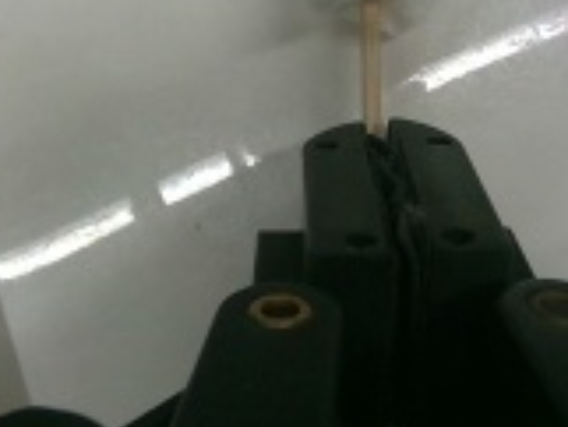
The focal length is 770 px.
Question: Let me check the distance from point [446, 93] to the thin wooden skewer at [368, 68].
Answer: 0.9 inches.

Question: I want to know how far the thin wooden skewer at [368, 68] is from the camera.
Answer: 4.0 inches.

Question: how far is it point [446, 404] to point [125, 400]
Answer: 2.0 inches.

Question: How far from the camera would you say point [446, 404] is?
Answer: 3.0 inches.

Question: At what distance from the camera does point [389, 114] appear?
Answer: 4.7 inches.

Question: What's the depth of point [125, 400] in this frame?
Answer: 4.3 inches.

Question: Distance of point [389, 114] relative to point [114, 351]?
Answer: 2.1 inches.

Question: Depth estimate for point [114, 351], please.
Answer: 4.4 inches.

